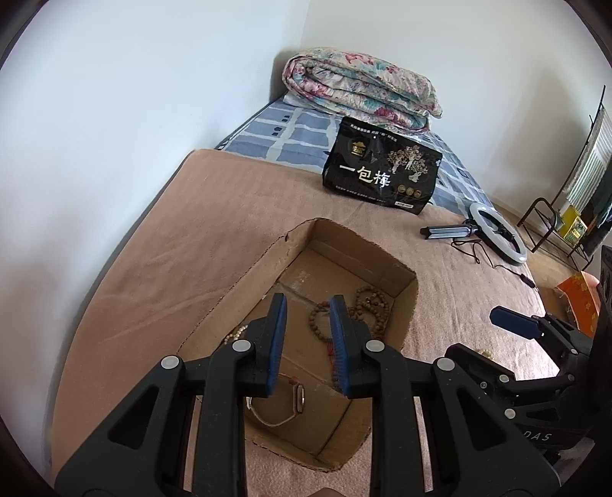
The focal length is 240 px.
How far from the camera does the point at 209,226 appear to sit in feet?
1.129

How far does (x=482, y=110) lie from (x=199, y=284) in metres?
1.894

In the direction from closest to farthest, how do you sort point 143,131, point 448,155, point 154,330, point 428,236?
point 154,330, point 143,131, point 428,236, point 448,155

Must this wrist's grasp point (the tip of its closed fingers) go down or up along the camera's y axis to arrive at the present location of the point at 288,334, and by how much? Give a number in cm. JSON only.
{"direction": "down", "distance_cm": 7.2}

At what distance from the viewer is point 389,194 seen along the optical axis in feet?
1.506

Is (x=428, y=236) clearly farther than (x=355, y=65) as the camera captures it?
No

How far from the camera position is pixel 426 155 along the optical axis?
0.424m

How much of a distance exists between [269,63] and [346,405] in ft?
3.391

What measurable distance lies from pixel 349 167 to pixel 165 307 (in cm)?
38.6

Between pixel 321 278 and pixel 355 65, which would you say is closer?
pixel 321 278

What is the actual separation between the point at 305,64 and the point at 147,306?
996 millimetres

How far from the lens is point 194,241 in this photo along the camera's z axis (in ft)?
1.041

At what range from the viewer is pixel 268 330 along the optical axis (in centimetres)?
8.7

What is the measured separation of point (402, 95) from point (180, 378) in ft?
3.719

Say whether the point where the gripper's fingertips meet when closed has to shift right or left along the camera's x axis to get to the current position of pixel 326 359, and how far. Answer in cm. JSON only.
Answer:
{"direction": "right", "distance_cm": 2.2}

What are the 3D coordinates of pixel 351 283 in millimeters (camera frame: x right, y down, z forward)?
(63, 59, 324)

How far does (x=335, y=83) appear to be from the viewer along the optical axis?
844 millimetres

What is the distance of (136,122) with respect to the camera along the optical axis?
25.4 cm

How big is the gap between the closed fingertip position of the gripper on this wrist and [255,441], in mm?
133

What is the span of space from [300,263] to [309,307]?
0.218 feet

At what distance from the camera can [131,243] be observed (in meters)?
0.284

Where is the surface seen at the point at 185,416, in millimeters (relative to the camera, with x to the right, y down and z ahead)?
(-39, 56, 53)

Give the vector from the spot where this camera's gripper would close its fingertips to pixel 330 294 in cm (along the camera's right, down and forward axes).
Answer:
(3.1, 3.4, 17.2)

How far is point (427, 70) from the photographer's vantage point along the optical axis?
1.050m

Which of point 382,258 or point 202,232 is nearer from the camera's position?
point 382,258

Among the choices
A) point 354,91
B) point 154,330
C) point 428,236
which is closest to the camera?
point 154,330

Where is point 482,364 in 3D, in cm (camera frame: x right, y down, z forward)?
(10.6, 7.5, 9.9)
